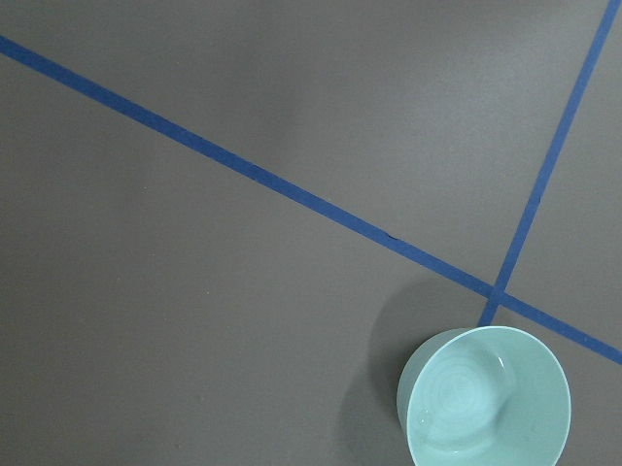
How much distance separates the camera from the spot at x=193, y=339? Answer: Roughly 0.301 m from the viewpoint.
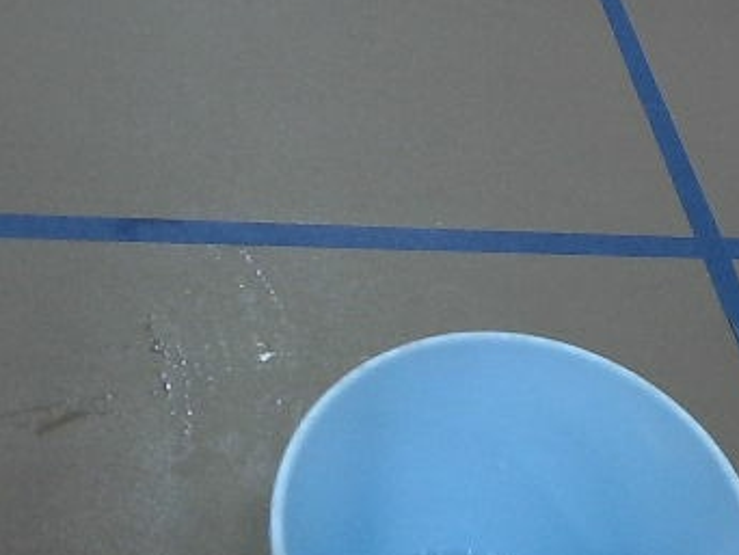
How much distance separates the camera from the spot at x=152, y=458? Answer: Roughly 0.249 m from the viewpoint.
